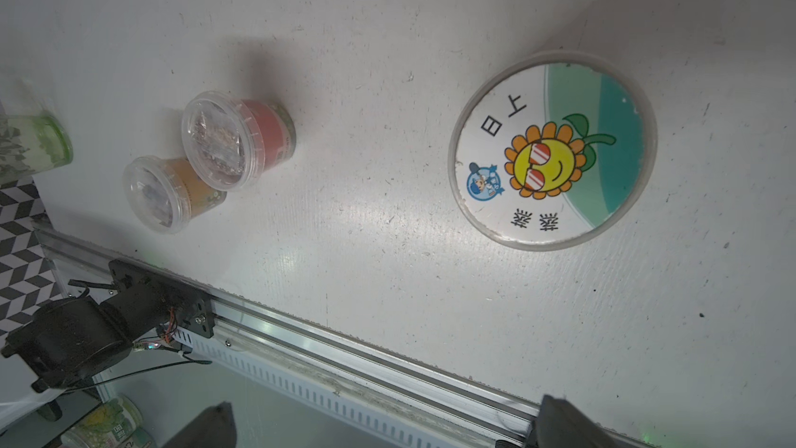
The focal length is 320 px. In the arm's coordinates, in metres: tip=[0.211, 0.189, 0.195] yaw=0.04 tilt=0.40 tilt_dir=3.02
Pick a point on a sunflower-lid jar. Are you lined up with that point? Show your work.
Sunflower-lid jar: at (550, 151)
Where the gripper would land: (455, 212)
Error right in the picture ≈ 0.045 m
Error up in the picture ≈ 0.060 m
Picture right, in the arm's axes = (cos(yaw), sin(yaw)) = (cos(0.04), sin(0.04)) = (0.999, 0.040)
Picture up, in the arm's axes = (-sin(yaw), cos(yaw)) = (-0.040, 0.999)
Move = error right * picture right + error up * picture up = 0.045 * (0.999, 0.040) + 0.060 * (-0.040, 0.999) = (0.043, 0.062) m
New position = tip + move = (0.211, 0.189) + (0.043, 0.062) = (0.254, 0.251) m
Length of the move = sqrt(0.043^2 + 0.062^2) = 0.075 m
Lined up (within 0.02 m)? 0.075 >= 0.02, so no
